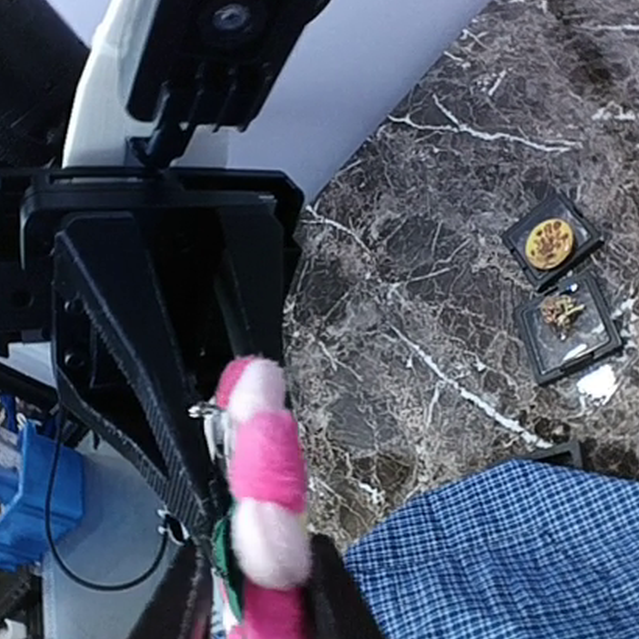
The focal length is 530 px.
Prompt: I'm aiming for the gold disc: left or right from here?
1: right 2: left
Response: 1

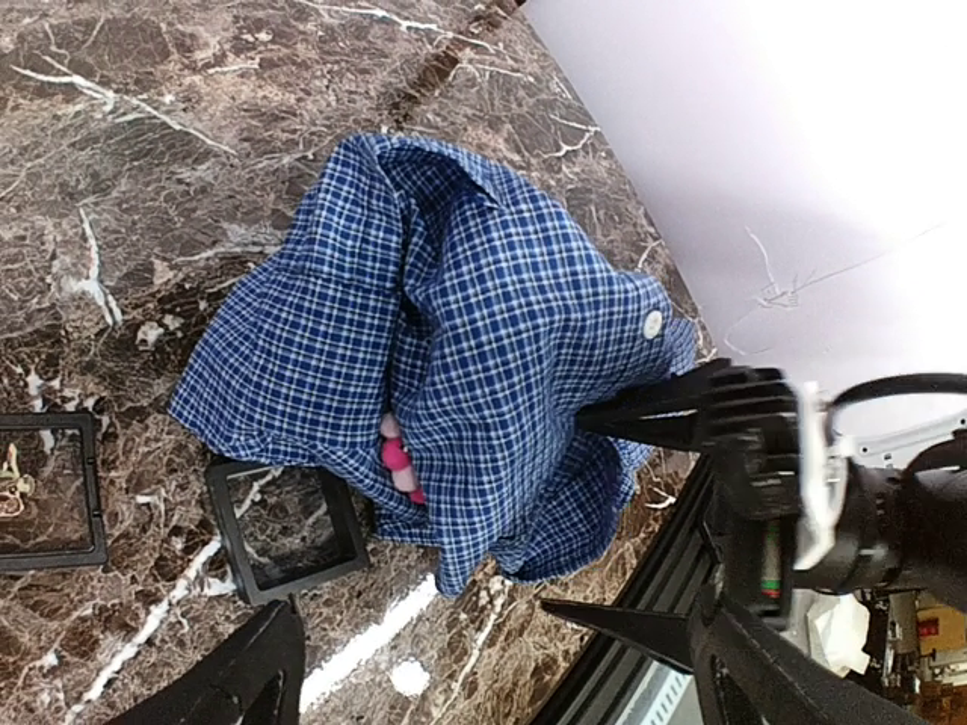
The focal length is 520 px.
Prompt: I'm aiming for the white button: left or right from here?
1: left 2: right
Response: 2

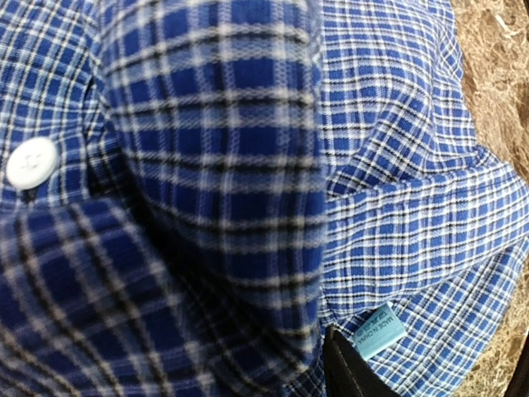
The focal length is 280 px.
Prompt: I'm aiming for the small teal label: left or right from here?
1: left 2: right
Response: 2

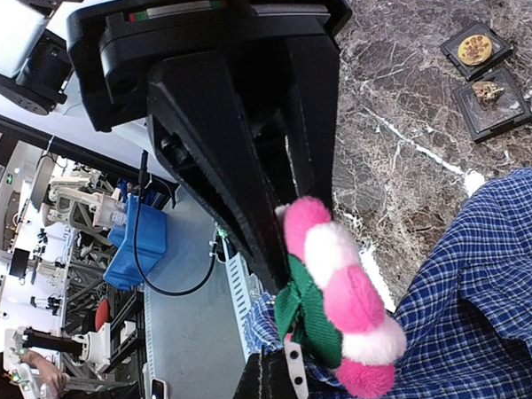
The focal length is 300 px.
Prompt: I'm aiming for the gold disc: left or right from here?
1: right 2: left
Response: 1

